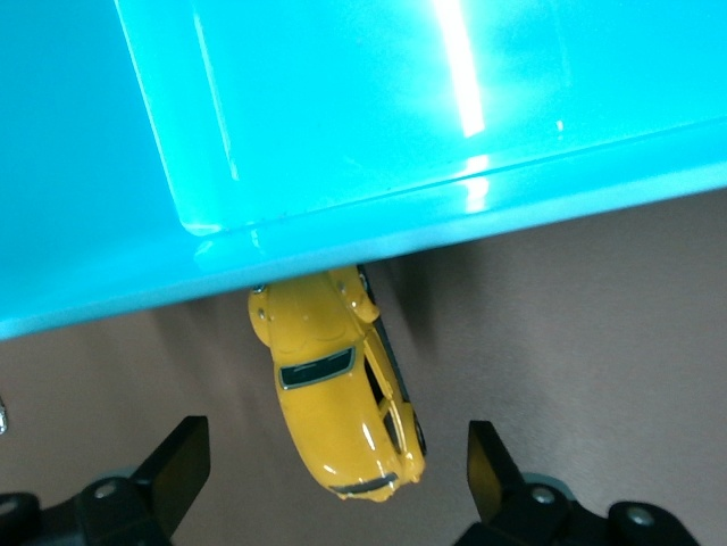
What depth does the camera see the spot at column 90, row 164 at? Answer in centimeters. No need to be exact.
14 centimeters.
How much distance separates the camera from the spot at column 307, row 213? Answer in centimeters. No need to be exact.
18 centimeters.
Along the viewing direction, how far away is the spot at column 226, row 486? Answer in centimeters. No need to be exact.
21 centimeters.
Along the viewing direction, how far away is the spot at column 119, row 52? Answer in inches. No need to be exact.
7 inches.
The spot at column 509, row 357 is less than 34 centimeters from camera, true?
Yes.
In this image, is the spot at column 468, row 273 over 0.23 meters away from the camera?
No.
